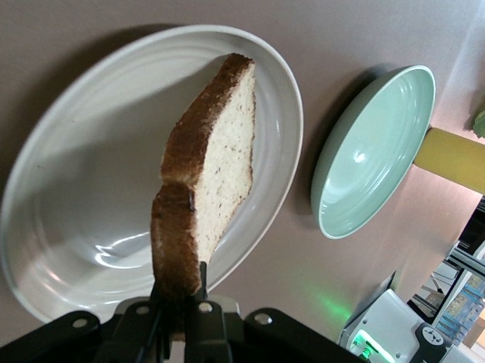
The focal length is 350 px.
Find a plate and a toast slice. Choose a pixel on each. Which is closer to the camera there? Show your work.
Plate: pixel (372, 144), depth ≈ 40.3 cm
Toast slice: pixel (205, 170), depth ≈ 14.0 cm
Comparison: 14.0 < 40.3
Closer: toast slice
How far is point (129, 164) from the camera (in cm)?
19.8
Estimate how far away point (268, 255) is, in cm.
36.8
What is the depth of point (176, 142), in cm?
13.9
